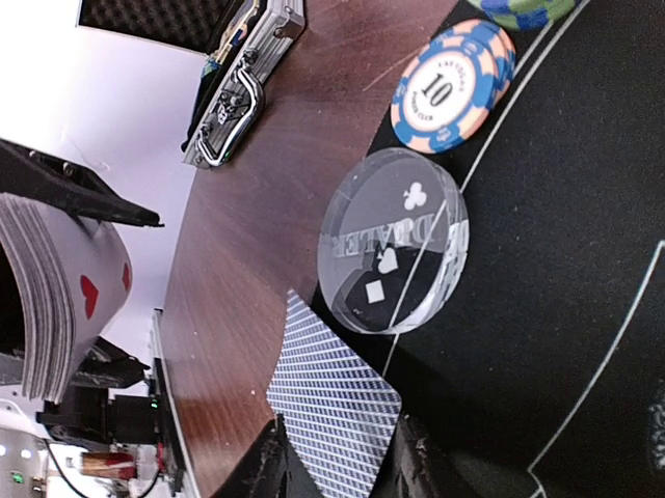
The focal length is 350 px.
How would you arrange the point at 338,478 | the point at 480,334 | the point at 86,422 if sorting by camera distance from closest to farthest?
the point at 480,334
the point at 338,478
the point at 86,422

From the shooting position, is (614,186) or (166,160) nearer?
(614,186)

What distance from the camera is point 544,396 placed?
2.57 inches

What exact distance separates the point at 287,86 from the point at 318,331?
0.178 metres

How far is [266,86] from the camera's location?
27.0 centimetres

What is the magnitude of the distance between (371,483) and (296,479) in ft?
0.173

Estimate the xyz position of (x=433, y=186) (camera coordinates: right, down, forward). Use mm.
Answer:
(28, -17, 98)

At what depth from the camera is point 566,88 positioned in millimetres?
72

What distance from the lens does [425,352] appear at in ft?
0.316

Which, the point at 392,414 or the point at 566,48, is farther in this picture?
the point at 392,414

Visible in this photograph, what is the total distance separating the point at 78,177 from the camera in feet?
0.419

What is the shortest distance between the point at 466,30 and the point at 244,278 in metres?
0.187

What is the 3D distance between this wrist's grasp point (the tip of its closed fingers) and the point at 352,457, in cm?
2.1

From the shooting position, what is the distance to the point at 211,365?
252 millimetres

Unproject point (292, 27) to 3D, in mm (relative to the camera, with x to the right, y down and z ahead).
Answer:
(-34, -165, 229)

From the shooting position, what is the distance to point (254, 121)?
0.268m

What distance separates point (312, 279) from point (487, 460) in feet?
0.348

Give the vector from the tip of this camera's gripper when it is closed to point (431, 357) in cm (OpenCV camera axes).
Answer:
(2.5, -2.3, 0.2)

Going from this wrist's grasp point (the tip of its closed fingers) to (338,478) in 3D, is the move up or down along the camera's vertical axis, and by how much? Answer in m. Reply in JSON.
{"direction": "down", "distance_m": 0.028}

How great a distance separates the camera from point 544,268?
0.073 metres

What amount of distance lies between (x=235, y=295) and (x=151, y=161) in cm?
35.1

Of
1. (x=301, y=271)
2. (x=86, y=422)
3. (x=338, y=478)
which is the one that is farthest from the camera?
(x=86, y=422)

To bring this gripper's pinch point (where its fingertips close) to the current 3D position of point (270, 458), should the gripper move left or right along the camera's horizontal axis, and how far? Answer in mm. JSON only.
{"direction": "left", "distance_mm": 17}

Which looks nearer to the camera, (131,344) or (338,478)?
(338,478)

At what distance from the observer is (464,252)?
9.1 centimetres

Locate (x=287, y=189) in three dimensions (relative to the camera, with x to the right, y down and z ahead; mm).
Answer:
(-28, -32, 196)

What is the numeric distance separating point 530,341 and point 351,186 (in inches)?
3.20
